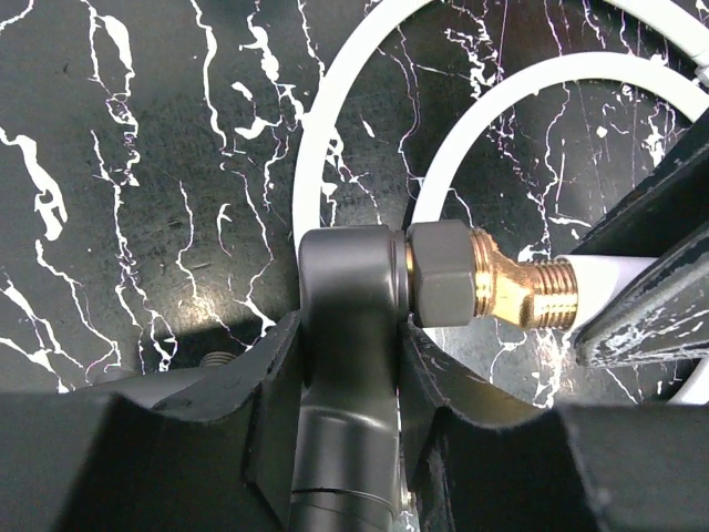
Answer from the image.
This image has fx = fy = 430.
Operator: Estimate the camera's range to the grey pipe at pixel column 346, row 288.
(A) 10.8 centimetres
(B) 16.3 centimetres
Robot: A
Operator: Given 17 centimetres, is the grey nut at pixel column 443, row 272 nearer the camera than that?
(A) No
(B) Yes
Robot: B
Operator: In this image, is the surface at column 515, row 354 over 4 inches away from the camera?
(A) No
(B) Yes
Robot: B
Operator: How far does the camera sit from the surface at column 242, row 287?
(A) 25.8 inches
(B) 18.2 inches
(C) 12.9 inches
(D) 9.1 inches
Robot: D
